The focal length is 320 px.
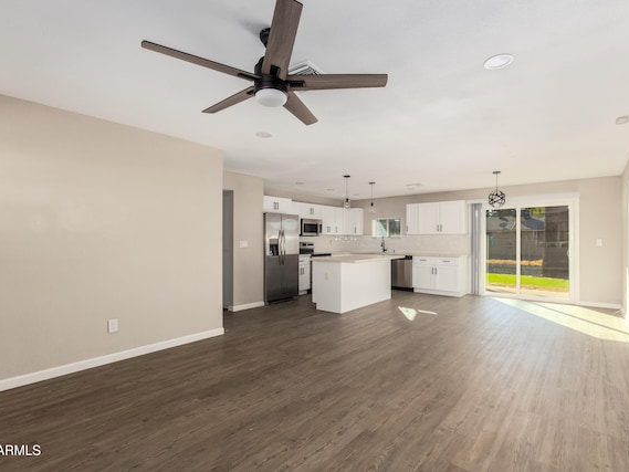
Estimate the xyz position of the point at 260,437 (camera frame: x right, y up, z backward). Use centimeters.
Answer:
(-37, -138, -222)

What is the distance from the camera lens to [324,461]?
196 cm

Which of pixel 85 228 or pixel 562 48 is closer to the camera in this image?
pixel 562 48

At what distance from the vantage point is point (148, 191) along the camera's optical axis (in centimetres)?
386

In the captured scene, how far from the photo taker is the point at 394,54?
2.18 metres

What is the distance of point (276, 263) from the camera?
6704 millimetres

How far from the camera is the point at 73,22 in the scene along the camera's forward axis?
1.90 m

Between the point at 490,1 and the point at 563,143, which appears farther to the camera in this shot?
the point at 563,143

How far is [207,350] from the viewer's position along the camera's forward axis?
391 centimetres

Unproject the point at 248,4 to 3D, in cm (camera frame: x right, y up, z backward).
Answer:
(-36, 124, -174)

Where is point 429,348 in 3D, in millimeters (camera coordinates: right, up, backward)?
(1412, -1386, -3964)

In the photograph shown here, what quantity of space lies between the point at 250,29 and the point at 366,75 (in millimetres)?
763

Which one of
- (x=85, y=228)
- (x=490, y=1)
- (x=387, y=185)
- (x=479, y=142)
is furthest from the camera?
(x=387, y=185)

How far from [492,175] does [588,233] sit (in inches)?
94.0

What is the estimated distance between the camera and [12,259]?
2.95 m

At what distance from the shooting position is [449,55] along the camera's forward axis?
7.13 feet

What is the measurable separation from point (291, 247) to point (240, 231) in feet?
4.46

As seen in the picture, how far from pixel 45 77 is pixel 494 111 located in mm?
3911

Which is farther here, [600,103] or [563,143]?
[563,143]

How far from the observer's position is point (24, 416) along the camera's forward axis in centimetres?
250

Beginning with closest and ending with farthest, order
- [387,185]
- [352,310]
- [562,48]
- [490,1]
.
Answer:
[490,1] → [562,48] → [352,310] → [387,185]

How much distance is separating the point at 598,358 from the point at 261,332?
4113 mm

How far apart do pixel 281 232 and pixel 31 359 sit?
446cm
